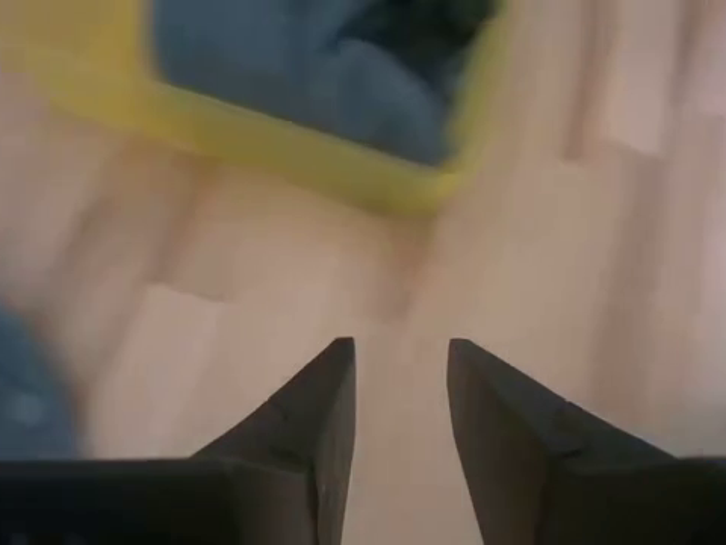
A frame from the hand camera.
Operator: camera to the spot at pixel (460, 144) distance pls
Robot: 31.0 centimetres.
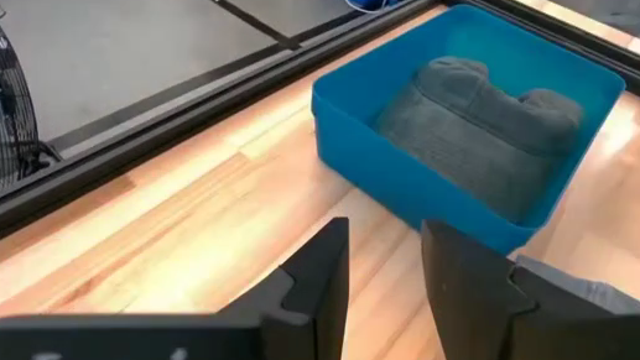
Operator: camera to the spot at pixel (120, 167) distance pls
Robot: 30.7 centimetres.
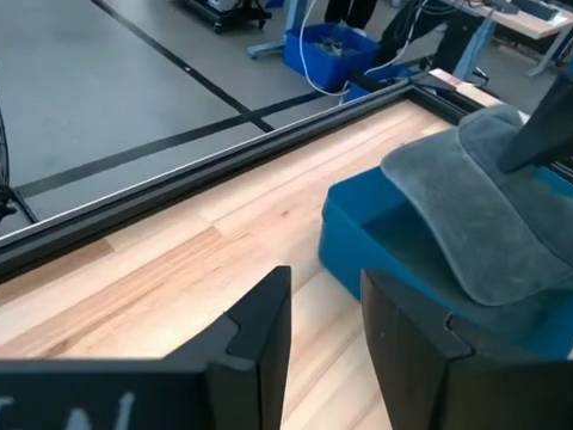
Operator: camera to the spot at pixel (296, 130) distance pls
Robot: 43.7 centimetres.
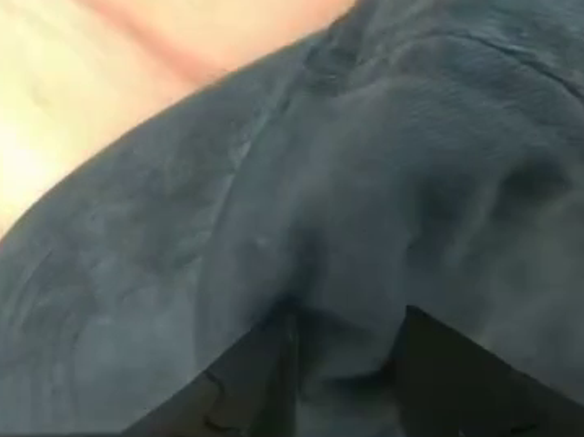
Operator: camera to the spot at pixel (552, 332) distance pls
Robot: 13.1 centimetres.
